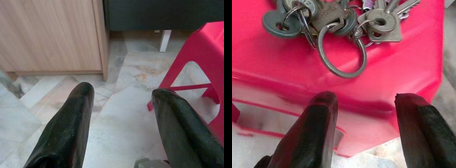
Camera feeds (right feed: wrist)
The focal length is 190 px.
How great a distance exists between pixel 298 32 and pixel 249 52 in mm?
31

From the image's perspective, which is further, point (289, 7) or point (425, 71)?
point (425, 71)

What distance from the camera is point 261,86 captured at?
0.345 ft

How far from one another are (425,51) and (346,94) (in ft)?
0.22

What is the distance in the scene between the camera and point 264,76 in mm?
106

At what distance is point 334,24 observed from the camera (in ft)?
0.36

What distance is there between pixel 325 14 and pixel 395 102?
0.218 feet

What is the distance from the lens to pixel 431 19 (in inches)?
5.59

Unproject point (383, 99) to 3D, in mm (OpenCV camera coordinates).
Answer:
(24, 10, 113)

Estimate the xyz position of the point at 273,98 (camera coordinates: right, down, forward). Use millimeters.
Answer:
(-42, 9, 113)

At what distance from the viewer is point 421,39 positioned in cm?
13.4

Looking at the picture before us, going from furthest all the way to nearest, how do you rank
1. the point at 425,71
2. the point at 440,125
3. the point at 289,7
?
the point at 425,71
the point at 289,7
the point at 440,125

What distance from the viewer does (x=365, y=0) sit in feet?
0.40

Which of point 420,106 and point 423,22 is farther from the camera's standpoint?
point 423,22

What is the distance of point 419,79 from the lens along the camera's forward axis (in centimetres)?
12.3

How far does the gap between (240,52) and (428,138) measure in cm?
10.5

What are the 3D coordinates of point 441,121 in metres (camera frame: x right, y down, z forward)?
(0.035, 0.013, 0.064)

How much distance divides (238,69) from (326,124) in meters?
0.07

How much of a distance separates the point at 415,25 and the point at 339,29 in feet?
0.21

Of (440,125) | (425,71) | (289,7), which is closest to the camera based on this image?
(440,125)

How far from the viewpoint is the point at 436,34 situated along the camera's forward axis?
0.14m

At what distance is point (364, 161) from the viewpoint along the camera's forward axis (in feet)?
1.72
